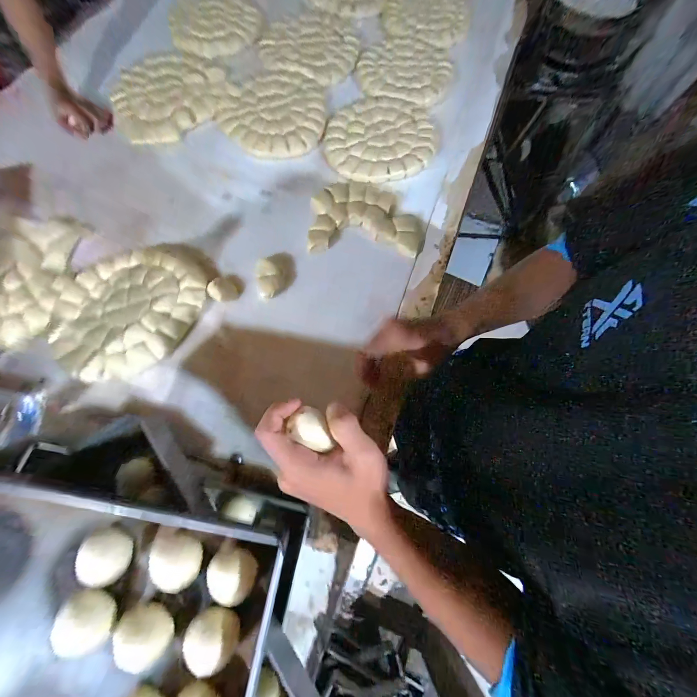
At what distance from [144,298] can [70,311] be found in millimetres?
134

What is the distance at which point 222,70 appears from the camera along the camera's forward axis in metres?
0.744

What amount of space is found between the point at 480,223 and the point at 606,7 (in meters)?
0.861

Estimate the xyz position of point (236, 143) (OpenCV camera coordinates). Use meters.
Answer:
(-0.262, -0.480, 0.686)

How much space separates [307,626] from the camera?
0.426m

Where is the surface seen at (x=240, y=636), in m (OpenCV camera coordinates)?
(-0.112, 0.298, 0.303)

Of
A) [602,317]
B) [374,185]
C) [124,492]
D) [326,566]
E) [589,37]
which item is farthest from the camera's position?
[589,37]

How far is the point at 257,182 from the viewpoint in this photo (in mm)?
688

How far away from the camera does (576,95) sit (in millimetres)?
1343

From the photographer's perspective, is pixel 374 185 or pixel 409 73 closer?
pixel 374 185

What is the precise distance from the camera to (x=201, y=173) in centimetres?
66.3

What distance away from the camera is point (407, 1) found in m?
0.892

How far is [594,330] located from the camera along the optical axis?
0.762 ft

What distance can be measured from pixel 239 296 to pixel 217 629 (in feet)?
1.625

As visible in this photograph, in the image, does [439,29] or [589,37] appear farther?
[589,37]

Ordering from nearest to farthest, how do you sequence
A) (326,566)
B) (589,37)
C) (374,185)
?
(326,566) < (374,185) < (589,37)

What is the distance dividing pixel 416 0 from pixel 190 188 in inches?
36.97

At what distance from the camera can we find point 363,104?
0.754 meters

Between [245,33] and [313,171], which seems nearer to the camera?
[313,171]

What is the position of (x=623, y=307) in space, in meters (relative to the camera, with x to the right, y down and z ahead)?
(0.200, -0.030, 0.213)

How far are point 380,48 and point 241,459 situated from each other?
1.083 m

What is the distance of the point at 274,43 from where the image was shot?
80.0 cm

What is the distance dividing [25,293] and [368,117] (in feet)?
2.737
